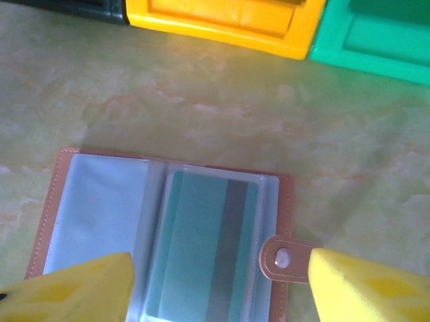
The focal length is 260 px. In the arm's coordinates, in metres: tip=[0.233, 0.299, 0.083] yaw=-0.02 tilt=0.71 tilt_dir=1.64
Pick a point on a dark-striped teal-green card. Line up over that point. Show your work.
Dark-striped teal-green card: at (201, 248)
Spot straight below the gripper: (229, 252)
Error right in the picture ≈ -0.016 m
Error up in the picture ≈ 0.003 m
Picture right, in the arm's axes = (cos(yaw), sin(yaw)) = (cos(-0.02), sin(-0.02)) = (1.000, -0.020)
Picture up, in the arm's axes = (-sin(yaw), cos(yaw)) = (0.020, 1.000)
Move = error right * picture right + error up * picture up = -0.016 * (1.000, -0.020) + 0.003 * (0.020, 1.000) = (-0.016, 0.003) m
Goal = tip + move = (0.233, 0.299) + (-0.016, 0.003) = (0.217, 0.302) m
Length of the move = sqrt((-0.016)^2 + 0.003^2) = 0.016 m
Lined up to begin with (within 0.02 m)? 0.016 < 0.02, so yes
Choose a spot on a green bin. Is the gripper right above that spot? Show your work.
Green bin: at (376, 33)
Spot straight below the gripper: (229, 252)
Error right in the picture ≈ 0.089 m
Error up in the picture ≈ 0.117 m
Picture right, in the arm's axes = (cos(yaw), sin(yaw)) = (cos(-0.02), sin(-0.02)) = (1.000, -0.020)
Picture up, in the arm's axes = (-sin(yaw), cos(yaw)) = (0.020, 1.000)
Move = error right * picture right + error up * picture up = 0.089 * (1.000, -0.020) + 0.117 * (0.020, 1.000) = (0.091, 0.115) m
Goal = tip + move = (0.233, 0.299) + (0.091, 0.115) = (0.324, 0.414) m
Length of the move = sqrt(0.091^2 + 0.115^2) = 0.147 m
Lined up (within 0.02 m)? 0.147 >= 0.02, so no
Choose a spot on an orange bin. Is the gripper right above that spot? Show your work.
Orange bin: at (222, 20)
Spot straight below the gripper: (229, 252)
Error right in the picture ≈ 0.002 m
Error up in the picture ≈ 0.138 m
Picture right, in the arm's axes = (cos(yaw), sin(yaw)) = (cos(-0.02), sin(-0.02)) = (1.000, -0.020)
Picture up, in the arm's axes = (-sin(yaw), cos(yaw)) = (0.020, 1.000)
Move = error right * picture right + error up * picture up = 0.002 * (1.000, -0.020) + 0.138 * (0.020, 1.000) = (0.005, 0.138) m
Goal = tip + move = (0.233, 0.299) + (0.005, 0.138) = (0.238, 0.437) m
Length of the move = sqrt(0.005^2 + 0.138^2) = 0.138 m
Lined up (within 0.02 m)? 0.138 >= 0.02, so no
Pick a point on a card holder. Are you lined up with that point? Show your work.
Card holder: at (101, 201)
Spot straight below the gripper: (229, 252)
Error right in the picture ≈ -0.080 m
Error up in the picture ≈ 0.031 m
Picture right, in the arm's axes = (cos(yaw), sin(yaw)) = (cos(-0.02), sin(-0.02)) = (1.000, -0.020)
Picture up, in the arm's axes = (-sin(yaw), cos(yaw)) = (0.020, 1.000)
Move = error right * picture right + error up * picture up = -0.080 * (1.000, -0.020) + 0.031 * (0.020, 1.000) = (-0.079, 0.033) m
Goal = tip + move = (0.233, 0.299) + (-0.079, 0.033) = (0.154, 0.332) m
Length of the move = sqrt((-0.079)^2 + 0.033^2) = 0.086 m
Lined up (within 0.02 m)? 0.086 >= 0.02, so no
